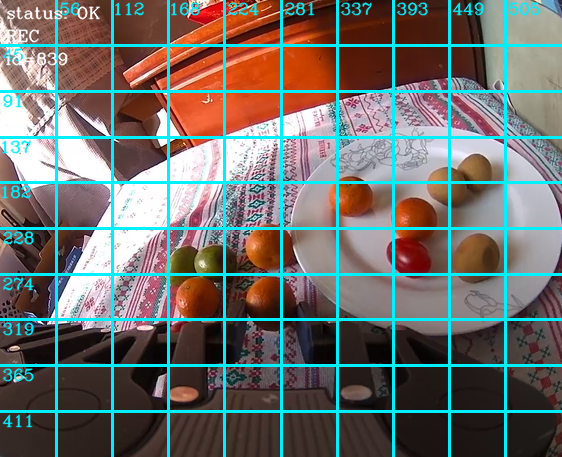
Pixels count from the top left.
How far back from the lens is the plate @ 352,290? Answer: 16.4cm
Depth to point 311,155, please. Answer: 29.5cm
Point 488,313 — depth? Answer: 11.9cm
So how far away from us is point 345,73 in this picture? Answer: 32.9cm
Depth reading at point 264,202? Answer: 27.6cm
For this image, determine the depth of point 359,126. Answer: 31.4cm
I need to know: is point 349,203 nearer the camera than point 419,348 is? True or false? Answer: false
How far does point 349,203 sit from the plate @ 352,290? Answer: 6.5cm
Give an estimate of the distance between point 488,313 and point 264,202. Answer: 21.1cm
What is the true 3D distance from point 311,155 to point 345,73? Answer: 13.6cm
